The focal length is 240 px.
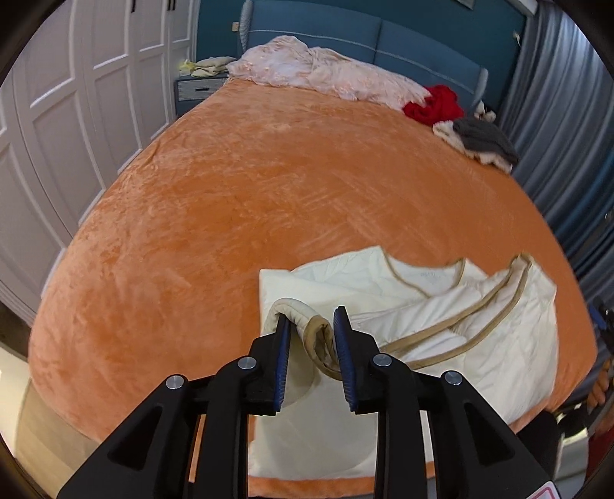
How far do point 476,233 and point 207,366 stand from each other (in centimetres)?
64.4

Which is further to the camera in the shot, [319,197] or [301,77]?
[301,77]

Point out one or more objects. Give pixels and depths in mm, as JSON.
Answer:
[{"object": "orange bed", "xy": [269, 183], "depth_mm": 466}, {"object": "nightstand", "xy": [195, 88], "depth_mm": 1238}, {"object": "pink blanket", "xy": [325, 76], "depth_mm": 999}, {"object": "red garment", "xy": [434, 105], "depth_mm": 1041}]

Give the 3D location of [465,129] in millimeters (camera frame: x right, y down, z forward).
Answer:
(762, -623, 843)

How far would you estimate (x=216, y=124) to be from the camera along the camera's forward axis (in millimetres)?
617

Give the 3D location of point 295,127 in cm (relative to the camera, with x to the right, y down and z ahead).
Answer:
(-4.0, -41.1, 67.1)

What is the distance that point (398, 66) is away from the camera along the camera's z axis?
3.865 feet

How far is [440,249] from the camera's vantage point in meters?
0.440

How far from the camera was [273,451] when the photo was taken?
0.190 m

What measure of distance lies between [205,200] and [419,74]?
1.742 meters

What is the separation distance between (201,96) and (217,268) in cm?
164.5

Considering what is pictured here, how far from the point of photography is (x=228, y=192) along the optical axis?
0.431 metres

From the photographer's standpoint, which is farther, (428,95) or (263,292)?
(428,95)

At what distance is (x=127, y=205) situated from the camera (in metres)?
0.365

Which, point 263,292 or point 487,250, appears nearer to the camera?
point 263,292

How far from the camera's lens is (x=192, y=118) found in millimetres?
638

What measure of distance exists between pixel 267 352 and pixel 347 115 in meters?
0.995

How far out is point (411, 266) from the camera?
0.377m
